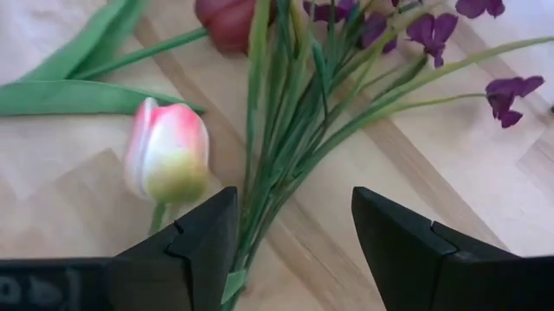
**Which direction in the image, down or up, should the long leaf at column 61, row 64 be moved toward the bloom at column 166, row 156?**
down

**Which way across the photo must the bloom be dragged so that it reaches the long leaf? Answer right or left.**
left

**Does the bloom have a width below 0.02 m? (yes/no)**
no

